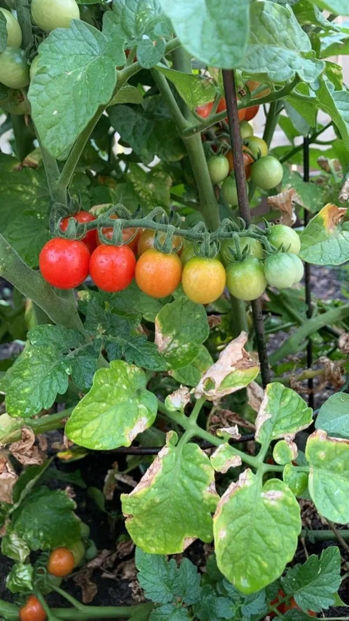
### Can I get the width of the green cherry tomato at (x=246, y=279) (metres)?
Edge to edge, the green cherry tomato at (x=246, y=279) spans 0.023 metres.

### is the orange cherry tomato at (x=158, y=273) thinner than 0.05 metres across
(yes/no)
Yes.

### Would the ripening tomato at (x=65, y=262) go between two walls 0.046 metres apart? (yes/no)
Yes.

### How far is the ripening tomato at (x=65, y=262) from the orange cherry tomato at (x=158, y=273) (metres)?
The segment joining the ripening tomato at (x=65, y=262) and the orange cherry tomato at (x=158, y=273) has a length of 0.049 metres.

### The green cherry tomato at (x=246, y=279) is how far from the camera (metres)?
The green cherry tomato at (x=246, y=279) appears at a camera distance of 0.445 metres.

### How far into the scene is the black metal stake at (x=245, y=210), counting from the camera (metres)?
The camera sees the black metal stake at (x=245, y=210) at a depth of 0.475 metres.

